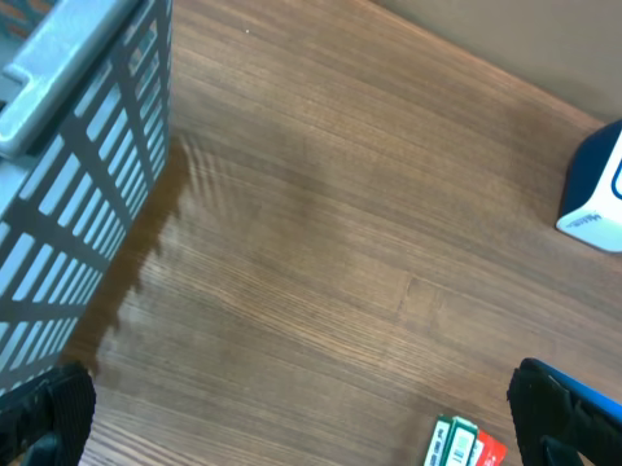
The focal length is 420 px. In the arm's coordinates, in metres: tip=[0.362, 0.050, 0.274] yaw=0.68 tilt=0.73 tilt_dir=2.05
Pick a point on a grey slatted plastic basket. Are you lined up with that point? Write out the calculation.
Grey slatted plastic basket: pixel (27, 118)
Spot straight below the gripper: (241, 352)
Error right in the image ≈ -0.074 m
Error up in the image ≈ 0.068 m
Image right, in the arm's axes = (cos(yaw), sin(yaw)) = (cos(0.68), sin(0.68)) = (0.778, 0.629)
Image up, in the arm's axes = (-sin(yaw), cos(yaw)) = (-0.629, 0.778)
Move = error right × image right + error up × image up = -0.074 × (0.778, 0.629) + 0.068 × (-0.629, 0.778) = (-0.100, 0.006) m
New position = tip + move = (0.362, 0.050) + (-0.100, 0.006) = (0.262, 0.056) m
Distance to move = √((-0.100)² + 0.006²) = 0.100 m
Lined up (within 0.02 m)? 0.100 ≥ 0.02, so no
